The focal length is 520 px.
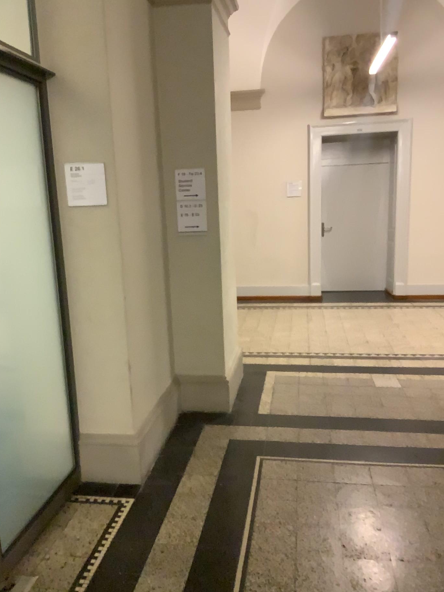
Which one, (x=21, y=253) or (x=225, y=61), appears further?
(x=225, y=61)

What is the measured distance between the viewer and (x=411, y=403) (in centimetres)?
380

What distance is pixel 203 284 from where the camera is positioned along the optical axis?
3717 mm

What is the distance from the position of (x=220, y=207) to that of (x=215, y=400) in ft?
4.62

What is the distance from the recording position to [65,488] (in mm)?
2769

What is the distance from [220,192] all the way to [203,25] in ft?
3.56

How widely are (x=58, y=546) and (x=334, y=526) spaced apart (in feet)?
4.19

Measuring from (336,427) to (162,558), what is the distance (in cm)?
159

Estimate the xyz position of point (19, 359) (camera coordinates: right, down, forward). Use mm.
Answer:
(-911, 287, 2325)

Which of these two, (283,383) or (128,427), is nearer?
(128,427)

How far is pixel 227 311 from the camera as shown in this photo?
3804mm

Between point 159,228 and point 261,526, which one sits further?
point 159,228

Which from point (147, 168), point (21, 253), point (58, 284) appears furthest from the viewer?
point (147, 168)

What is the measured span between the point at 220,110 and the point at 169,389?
198 centimetres

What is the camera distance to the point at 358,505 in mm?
2602

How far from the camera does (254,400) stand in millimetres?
3942

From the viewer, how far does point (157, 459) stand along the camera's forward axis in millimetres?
3110

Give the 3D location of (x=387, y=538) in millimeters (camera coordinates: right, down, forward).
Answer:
(745, 1094, 2351)

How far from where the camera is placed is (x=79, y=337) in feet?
9.27

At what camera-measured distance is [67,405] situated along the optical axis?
9.26 ft

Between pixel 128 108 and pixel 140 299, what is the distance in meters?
1.04

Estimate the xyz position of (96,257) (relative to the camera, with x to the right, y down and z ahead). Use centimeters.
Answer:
(-66, -20, 272)

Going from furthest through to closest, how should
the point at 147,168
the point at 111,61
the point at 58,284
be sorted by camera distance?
the point at 147,168
the point at 58,284
the point at 111,61
